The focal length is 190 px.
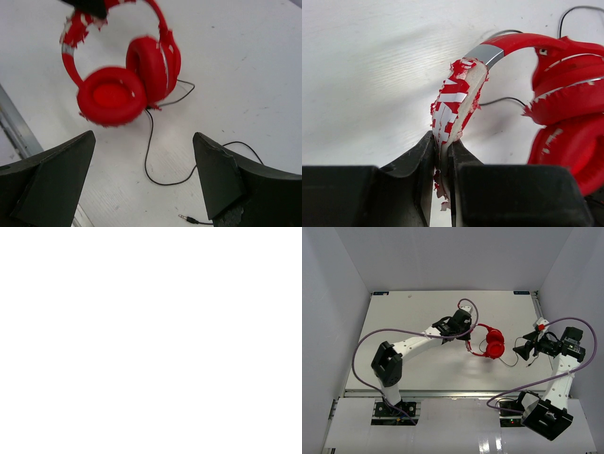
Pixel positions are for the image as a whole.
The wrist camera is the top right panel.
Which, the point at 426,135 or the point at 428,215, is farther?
the point at 426,135

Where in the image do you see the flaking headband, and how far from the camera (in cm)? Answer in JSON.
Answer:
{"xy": [454, 106], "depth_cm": 11.0}

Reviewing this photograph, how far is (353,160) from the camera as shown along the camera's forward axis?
0.263 metres

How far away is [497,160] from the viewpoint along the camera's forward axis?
12.97 inches

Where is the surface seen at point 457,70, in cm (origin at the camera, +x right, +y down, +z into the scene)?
(0.5, -2.8, 11.7)

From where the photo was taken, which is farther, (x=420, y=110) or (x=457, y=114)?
(x=420, y=110)

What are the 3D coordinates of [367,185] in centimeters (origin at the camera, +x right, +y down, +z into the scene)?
(-1.6, 1.4, 3.6)

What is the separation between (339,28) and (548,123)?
0.891 feet

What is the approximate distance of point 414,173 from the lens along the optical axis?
2.64 inches

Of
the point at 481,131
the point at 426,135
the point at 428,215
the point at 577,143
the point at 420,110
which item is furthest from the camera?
the point at 481,131

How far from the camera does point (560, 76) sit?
0.501 ft

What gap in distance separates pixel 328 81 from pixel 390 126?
100mm

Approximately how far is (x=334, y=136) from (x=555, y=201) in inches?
11.15

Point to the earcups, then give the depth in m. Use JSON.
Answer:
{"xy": [568, 109], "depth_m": 0.150}

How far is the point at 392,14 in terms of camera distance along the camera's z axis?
9.97 inches

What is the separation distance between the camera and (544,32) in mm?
324

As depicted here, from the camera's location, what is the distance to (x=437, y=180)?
0.123 m

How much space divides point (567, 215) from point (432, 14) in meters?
0.292

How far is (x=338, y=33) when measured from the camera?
238 mm
